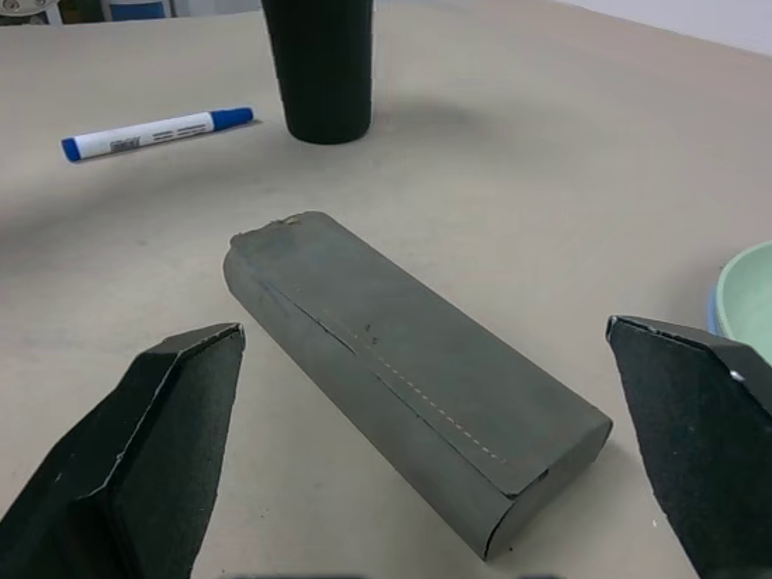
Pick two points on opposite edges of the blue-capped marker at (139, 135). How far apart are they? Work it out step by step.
True span: about 12.4 cm
Opposite edges: (63, 151), (252, 113)
Span in the image = sqrt((252 - 63)^2 + (151 - 113)^2) = 193 px
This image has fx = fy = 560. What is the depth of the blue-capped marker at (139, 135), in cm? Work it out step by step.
Distance from the camera = focal length * true span / span in the image = 560 * 12.4 / 193 = 36.0 cm
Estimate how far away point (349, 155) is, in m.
0.35
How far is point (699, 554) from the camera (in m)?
0.07
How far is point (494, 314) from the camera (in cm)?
23.8
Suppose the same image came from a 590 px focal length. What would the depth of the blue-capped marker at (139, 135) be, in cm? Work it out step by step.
Distance from the camera = focal length * true span / span in the image = 590 * 12.4 / 193 = 37.9 cm
